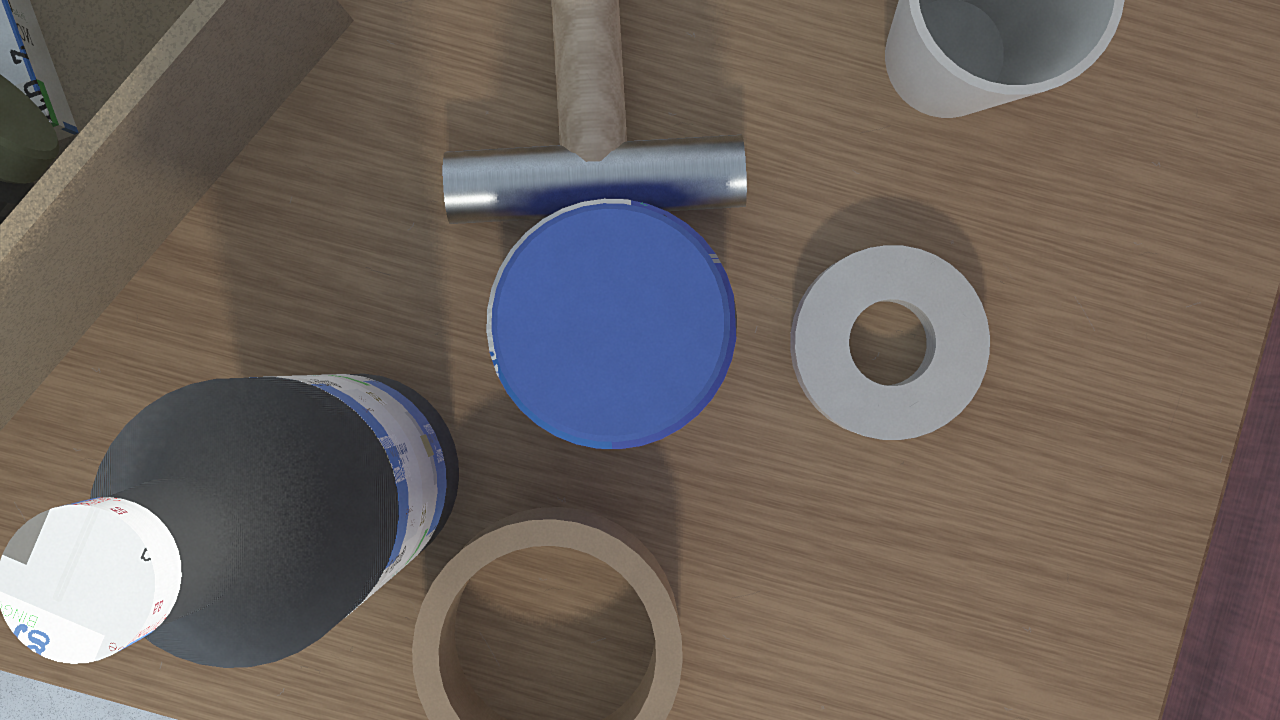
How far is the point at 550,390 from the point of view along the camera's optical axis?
0.50 meters

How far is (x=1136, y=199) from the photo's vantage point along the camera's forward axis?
0.60m

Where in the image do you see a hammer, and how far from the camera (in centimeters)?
(592,143), 57.5 centimeters

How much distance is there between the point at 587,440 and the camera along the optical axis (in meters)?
0.52

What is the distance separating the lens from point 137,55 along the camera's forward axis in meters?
0.60

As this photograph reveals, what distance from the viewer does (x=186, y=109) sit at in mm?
519

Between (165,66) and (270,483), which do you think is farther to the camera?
(165,66)

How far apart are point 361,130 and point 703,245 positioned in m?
0.16

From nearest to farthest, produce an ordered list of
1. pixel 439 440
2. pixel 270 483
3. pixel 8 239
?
pixel 270 483
pixel 8 239
pixel 439 440

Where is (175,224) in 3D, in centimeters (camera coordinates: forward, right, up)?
(59.7, -17.5, 5.1)

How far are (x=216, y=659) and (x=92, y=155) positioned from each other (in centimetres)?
16.8

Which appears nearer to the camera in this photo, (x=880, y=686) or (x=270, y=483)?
(x=270, y=483)

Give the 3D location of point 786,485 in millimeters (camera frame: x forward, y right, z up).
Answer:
(600, 56, -48)

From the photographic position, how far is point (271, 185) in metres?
0.60

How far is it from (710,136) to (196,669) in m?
0.28

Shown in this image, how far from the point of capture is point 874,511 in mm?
600

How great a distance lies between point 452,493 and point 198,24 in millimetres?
194

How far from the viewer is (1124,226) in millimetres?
600
